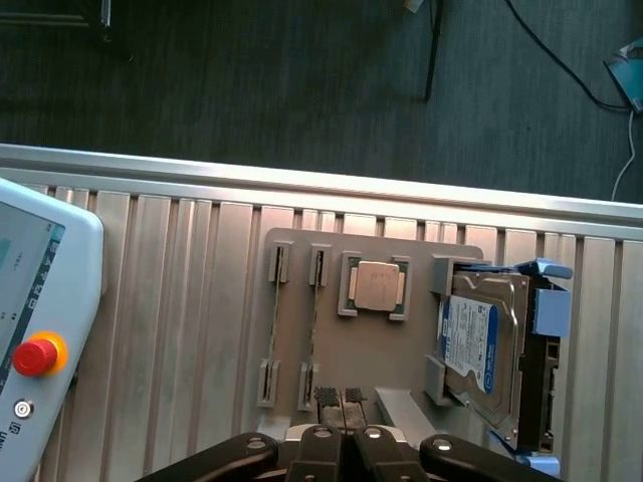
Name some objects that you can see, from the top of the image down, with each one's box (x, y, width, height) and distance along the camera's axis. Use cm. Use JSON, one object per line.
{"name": "gray mounting plate", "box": [247, 229, 235, 196], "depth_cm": 37.1}
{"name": "computer processor chip", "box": [350, 261, 51, 50], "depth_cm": 36.0}
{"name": "computer processor chip", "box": [437, 271, 93, 177], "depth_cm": 27.8}

